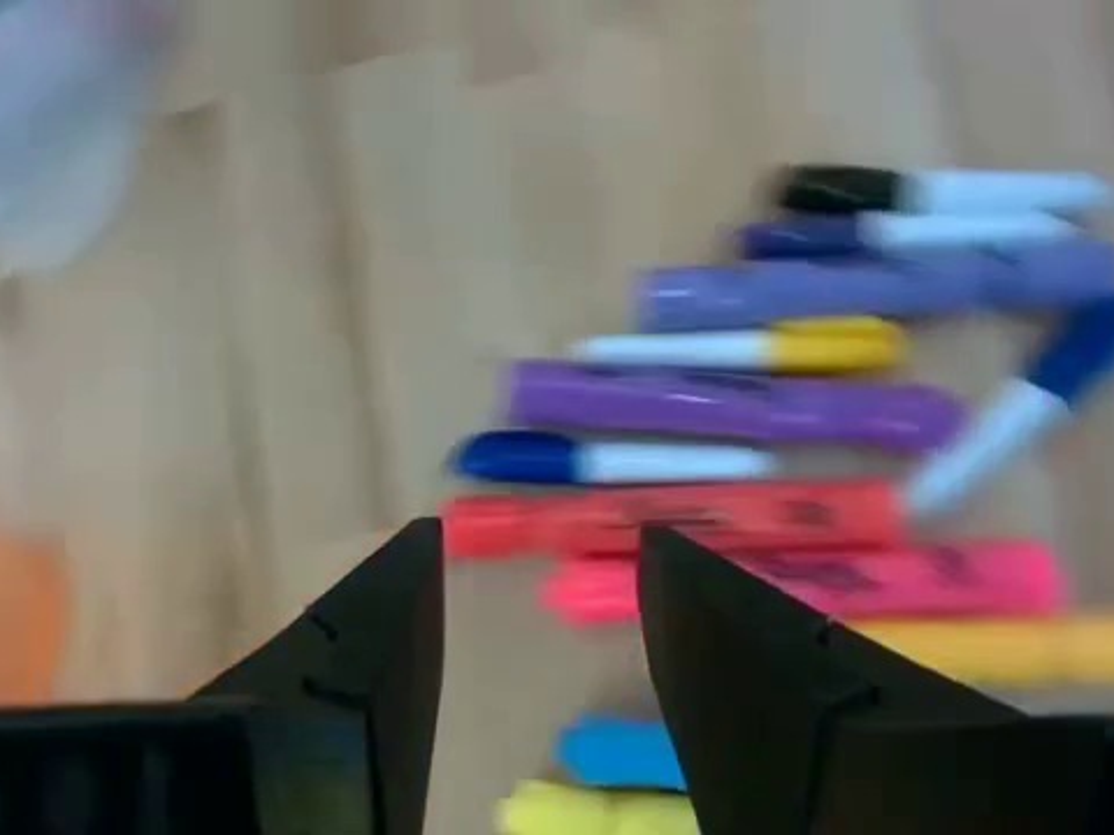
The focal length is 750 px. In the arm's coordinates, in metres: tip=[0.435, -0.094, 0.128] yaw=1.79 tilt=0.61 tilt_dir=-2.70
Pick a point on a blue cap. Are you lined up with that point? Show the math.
Blue cap: at (1105, 325)
Where the gripper would land if lowered vertically: (574, 581)
Offset right in the image: about 0.138 m
Offset up in the image: about 0.063 m
Image right, in the arm's axes = (cos(yaw), sin(yaw)) = (cos(1.79), sin(1.79)) = (-0.217, 0.976)
Image up, in the arm's axes = (-sin(yaw), cos(yaw)) = (-0.976, -0.217)
Move = offset right * image right + offset up * image up = 0.138 * (-0.217, 0.976) + 0.063 * (-0.976, -0.217) = (-0.091, 0.121) m
Target = tip + move = (0.435, -0.094) + (-0.091, 0.121) = (0.344, 0.027) m
Length of the move = sqrt((-0.091)^2 + 0.121^2) = 0.151 m
Lined up (within 0.02 m)? 0.151 >= 0.02, so no
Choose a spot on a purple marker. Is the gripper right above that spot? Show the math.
Purple marker: at (894, 416)
Where the gripper would land if lowered vertically: (574, 581)
Offset right in the image: about 0.081 m
Offset up in the image: about 0.039 m
Image right, in the arm's axes = (cos(yaw), sin(yaw)) = (cos(1.79), sin(1.79)) = (-0.217, 0.976)
Image up, in the arm's axes = (-sin(yaw), cos(yaw)) = (-0.976, -0.217)
Move = offset right * image right + offset up * image up = 0.081 * (-0.217, 0.976) + 0.039 * (-0.976, -0.217) = (-0.056, 0.071) m
Target = tip + move = (0.435, -0.094) + (-0.056, 0.071) = (0.379, -0.023) m
Length of the move = sqrt((-0.056)^2 + 0.071^2) = 0.090 m
Lined up (within 0.02 m)? 0.090 >= 0.02, so no
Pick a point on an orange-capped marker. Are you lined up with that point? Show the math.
Orange-capped marker: at (801, 513)
Where the gripper would land if lowered vertically: (574, 581)
Offset right in the image: about 0.057 m
Offset up in the image: about 0.016 m
Image right, in the arm's axes = (cos(yaw), sin(yaw)) = (cos(1.79), sin(1.79)) = (-0.217, 0.976)
Image up, in the arm's axes = (-sin(yaw), cos(yaw)) = (-0.976, -0.217)
Move = offset right * image right + offset up * image up = 0.057 * (-0.217, 0.976) + 0.016 * (-0.976, -0.217) = (-0.028, 0.052) m
Target = tip + move = (0.435, -0.094) + (-0.028, 0.052) = (0.407, -0.042) m
Length of the move = sqrt((-0.028)^2 + 0.052^2) = 0.059 m
Lined up (within 0.02 m)? 0.059 >= 0.02, so no
